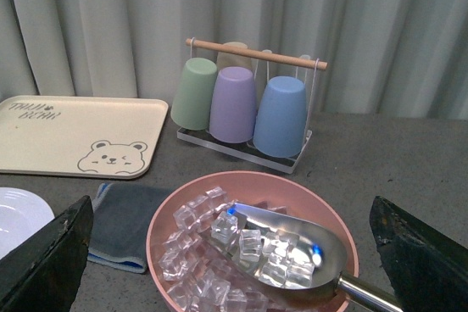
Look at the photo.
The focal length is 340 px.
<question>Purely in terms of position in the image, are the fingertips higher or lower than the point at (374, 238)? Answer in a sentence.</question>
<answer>In the image, the fingertips appear higher than the point at (374, 238).</answer>
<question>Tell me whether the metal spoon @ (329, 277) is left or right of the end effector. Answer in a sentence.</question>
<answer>Relative to my fingers, the metal spoon @ (329, 277) is on my right.</answer>
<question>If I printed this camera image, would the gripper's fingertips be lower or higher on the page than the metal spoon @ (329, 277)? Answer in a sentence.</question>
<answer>The gripper's fingertips are higher in the camera image.</answer>
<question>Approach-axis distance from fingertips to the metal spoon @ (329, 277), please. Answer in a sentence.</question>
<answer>Along the gripper's pointing direction, the metal spoon @ (329, 277) lies ahead of the fingertips by 107 mm.</answer>
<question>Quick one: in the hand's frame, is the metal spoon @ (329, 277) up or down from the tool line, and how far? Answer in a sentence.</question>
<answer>The TCP, moving up or down in the end effector's frame to center on the metal spoon @ (329, 277), needs to go 181 mm down.</answer>
